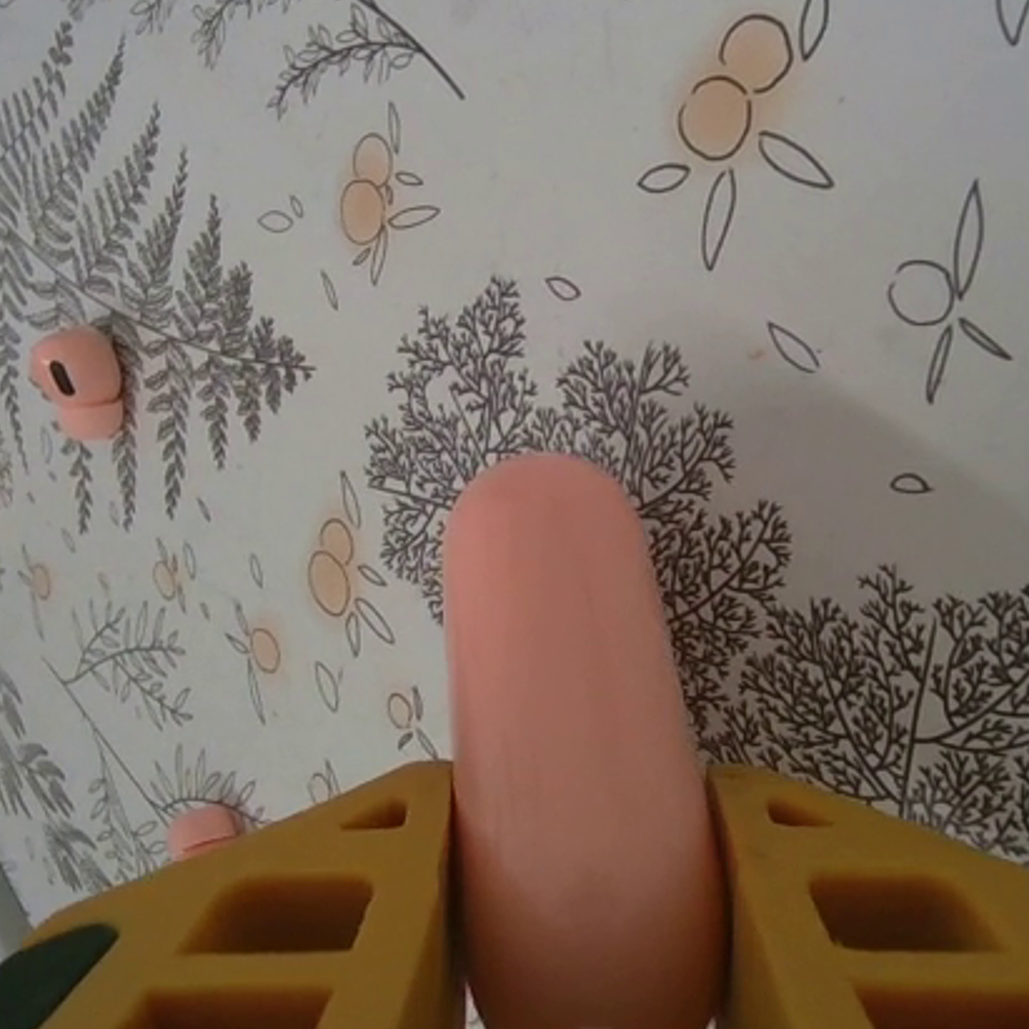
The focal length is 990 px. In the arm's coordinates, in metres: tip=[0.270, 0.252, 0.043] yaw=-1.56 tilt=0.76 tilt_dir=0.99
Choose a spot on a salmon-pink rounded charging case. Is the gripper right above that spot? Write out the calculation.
Salmon-pink rounded charging case: at (564, 712)
Where the gripper would land: (745, 734)
Error right in the image ≈ 0.005 m (measured parallel to the ground, though from here the point appears left of the landing spot)
Error up in the image ≈ 0.014 m
Image right, in the arm's axes = (cos(yaw), sin(yaw)) = (cos(-1.56), sin(-1.56)) = (0.011, -1.000)
Image up, in the arm's axes = (-sin(yaw), cos(yaw)) = (1.000, 0.011)
Move = error right × image right + error up × image up = 0.005 × (0.011, -1.000) + 0.014 × (1.000, 0.011) = (0.014, -0.005) m
Goal = tip + move = (0.270, 0.252) + (0.014, -0.005) = (0.284, 0.247) m
Length of the move = √(0.014² + (-0.005)²) = 0.015 m
Lined up (within 0.02 m)? 0.015 < 0.02, so yes
